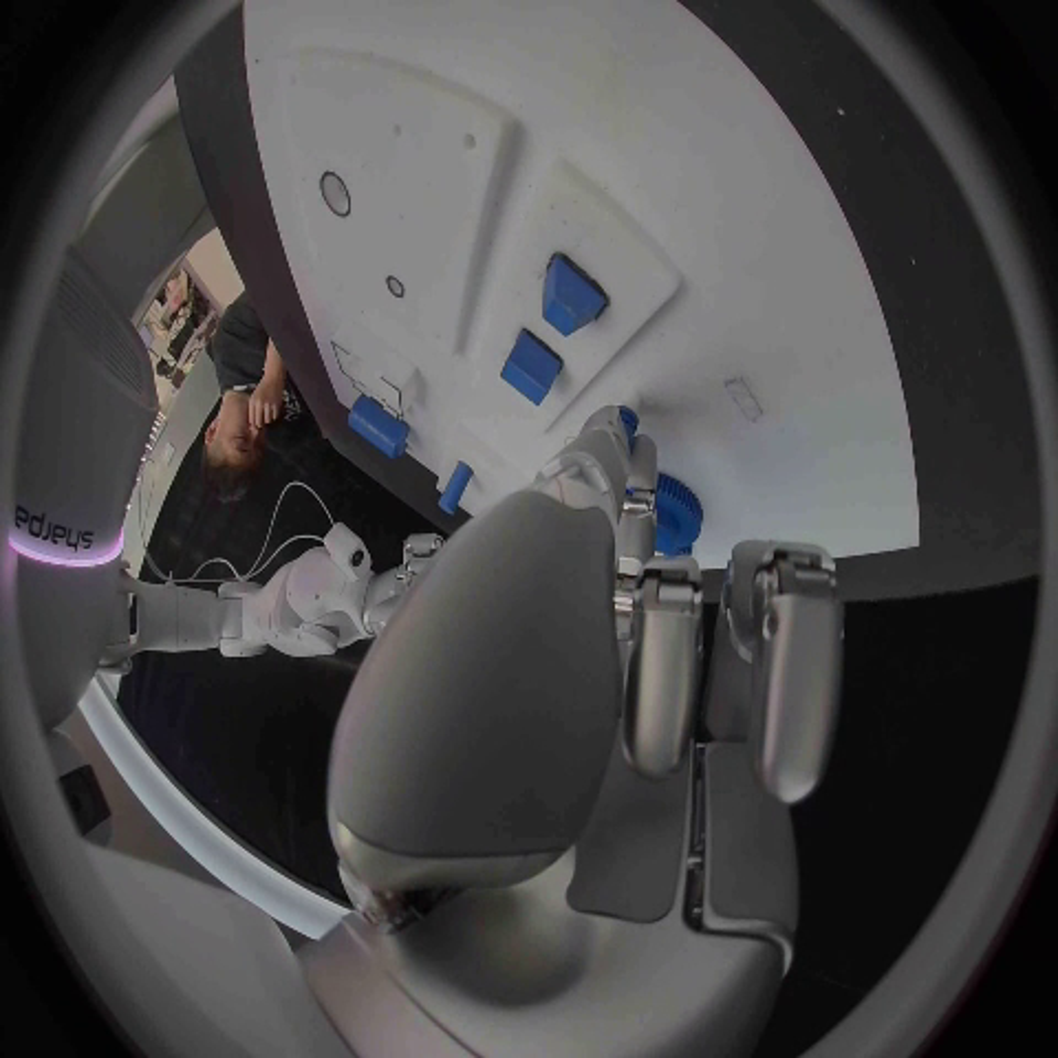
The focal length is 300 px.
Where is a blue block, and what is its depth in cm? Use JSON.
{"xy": [574, 298], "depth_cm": 8.6}
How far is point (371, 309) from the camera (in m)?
0.16
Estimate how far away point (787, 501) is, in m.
0.12
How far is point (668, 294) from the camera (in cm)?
8.0
